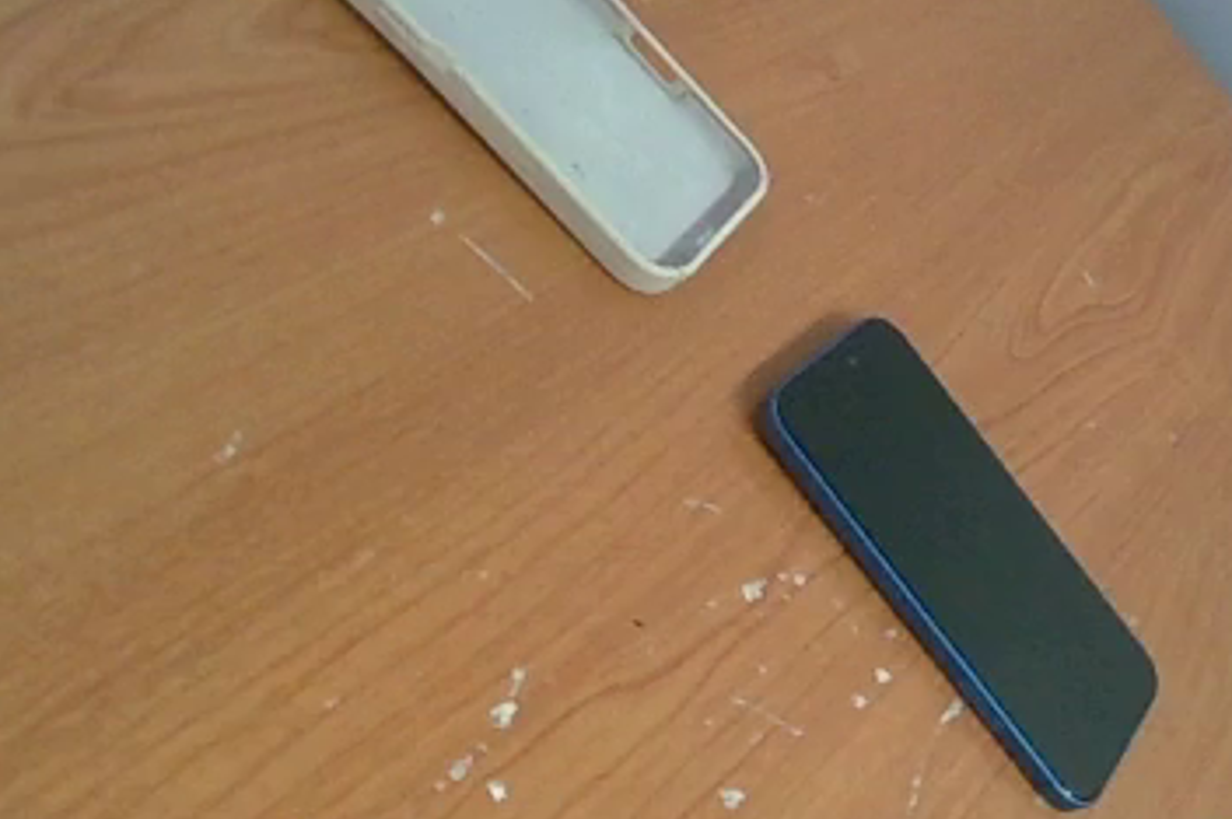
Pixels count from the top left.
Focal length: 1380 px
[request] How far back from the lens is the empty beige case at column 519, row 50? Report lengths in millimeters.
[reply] 389 mm.
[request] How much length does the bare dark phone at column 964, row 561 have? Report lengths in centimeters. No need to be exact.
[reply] 15 cm, roughly.
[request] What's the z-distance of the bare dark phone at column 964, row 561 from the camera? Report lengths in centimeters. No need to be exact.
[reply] Depth: 39 cm.
